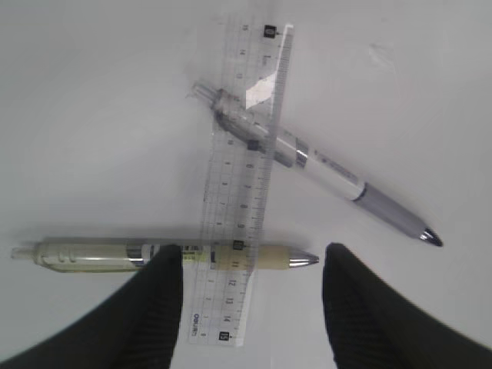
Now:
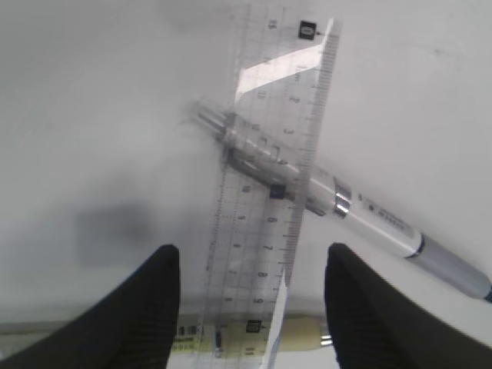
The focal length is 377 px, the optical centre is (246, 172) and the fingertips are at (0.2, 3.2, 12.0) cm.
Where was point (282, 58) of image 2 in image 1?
[253, 50]
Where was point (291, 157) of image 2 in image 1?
[262, 121]
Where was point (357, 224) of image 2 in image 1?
[313, 174]
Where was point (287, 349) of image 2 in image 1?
[264, 267]
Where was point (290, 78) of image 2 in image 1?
[259, 64]
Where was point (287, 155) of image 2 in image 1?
[259, 119]
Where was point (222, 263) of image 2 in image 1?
[214, 196]
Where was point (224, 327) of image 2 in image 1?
[216, 244]
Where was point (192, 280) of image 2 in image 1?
[194, 210]
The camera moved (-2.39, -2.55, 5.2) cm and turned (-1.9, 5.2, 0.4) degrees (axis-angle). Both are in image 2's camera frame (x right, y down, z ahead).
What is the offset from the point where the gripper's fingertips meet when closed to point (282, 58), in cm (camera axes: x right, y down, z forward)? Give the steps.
In image 1: (253, 50)
Lens distortion: small
Without the rotation = (253, 50) rotated by (1.9, -5.2, -0.4) degrees = (218, 36)
Disparity in x = 218 − 282 = -64 px
Pixels from centre = 218 − 246 = -28 px
Depth = (focal length × move right − pixels from centre × move ahead) / disparity = (377 × (-2.39) − (-28) × 5.2) / (-64) = (-901.03 − (-145.6)) / (-64) = -755.43 / (-64) = 11.8 cm
Right of the camera = (x − centre x) × depth / focal length = (282 − 246) × 11.8 / 377 = 1.1 cm
Down from the camera = (y − centre y) × depth / focal length = (58 − 172) × 11.8 / 377 = -3.6 cm
Offset = (right, down, depth) − fingertips = (1.1, -3.6, 11.8) − (0.2, 3.2, 12.0) = (0.9, -6.8, -0.2) cm
Would the fingertips close on that exact spot? no
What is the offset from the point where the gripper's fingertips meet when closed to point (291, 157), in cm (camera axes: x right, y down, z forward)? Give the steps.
In image 1: (262, 121)
Lens distortion: small
Without the rotation = (262, 121) rotated by (1.9, -5.2, -0.4) degrees = (227, 108)
Disparity in x = 227 − 291 = -64 px
Pixels from centre = 227 − 246 = -19 px
Depth = (focal length × move right − pixels from centre × move ahead) / disparity = (377 × (-2.39) − (-19) × 5.2) / (-64) = (-901.03 − (-98.8)) / (-64) = -802.23 / (-64) = 12.5 cm
Right of the camera = (x − centre x) × depth / focal length = (291 − 246) × 12.5 / 377 = 1.5 cm
Down from the camera = (y − centre y) × depth / focal length = (157 − 172) × 12.5 / 377 = -0.5 cm
Offset = (right, down, depth) − fingertips = (1.5, -0.5, 12.5) − (0.2, 3.2, 12.0) = (1.3, -3.7, 0.5) cm
Would the fingertips close on that exact spot? no
